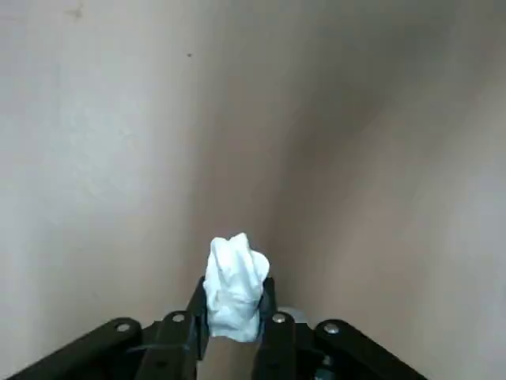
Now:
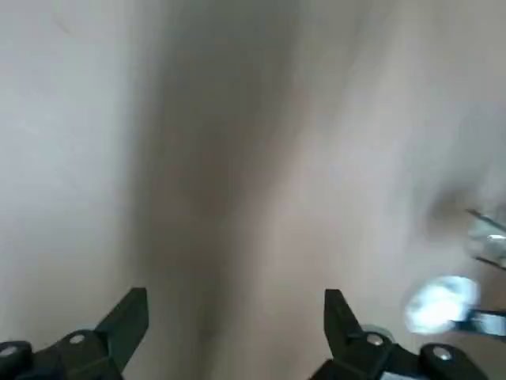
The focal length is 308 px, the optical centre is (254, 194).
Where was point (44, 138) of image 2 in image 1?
[44, 135]
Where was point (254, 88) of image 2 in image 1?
[296, 75]
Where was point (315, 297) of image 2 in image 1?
hidden
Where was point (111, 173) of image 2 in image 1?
[119, 179]
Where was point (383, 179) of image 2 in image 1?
[468, 199]
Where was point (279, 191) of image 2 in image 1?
[325, 209]
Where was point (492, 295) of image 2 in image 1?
out of view
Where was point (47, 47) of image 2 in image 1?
[45, 27]
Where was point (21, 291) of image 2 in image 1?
[20, 310]
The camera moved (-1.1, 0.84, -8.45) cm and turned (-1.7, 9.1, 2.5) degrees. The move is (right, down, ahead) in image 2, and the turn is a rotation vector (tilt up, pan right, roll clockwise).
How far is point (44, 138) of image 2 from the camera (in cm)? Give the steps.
Same point in image 1: (44, 135)
Lens distortion: small
Without the rotation = (44, 135) rotated by (1.7, -9.1, -2.5) degrees = (-42, 128)
Shift in x = -42 - 44 = -86 px
Pixels from centre = -42 - 254 = -296 px
Depth = (focal length · move right - pixels from centre · move ahead) / shift = (308 · (-1.1) - (-296) · (-8.45)) / (-86) = (-338.8 - 2501.2) / (-86) = -2840 / (-86) = 33.0 cm
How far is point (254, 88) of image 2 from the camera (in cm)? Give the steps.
Same point in image 1: (296, 75)
Lens distortion: small
Without the rotation = (296, 75) rotated by (1.7, -9.1, -2.5) degrees = (242, 65)
Shift in y = 65 - 88 = -23 px
Pixels from centre = 65 - 194 = -129 px
Depth = (focal length · move down - pixels from centre · move ahead) / shift = (308 · 0.84 - (-129) · (-8.45)) / (-23) = (258.72 - 1090.05) / (-23) = -831.33 / (-23) = 36.1 cm
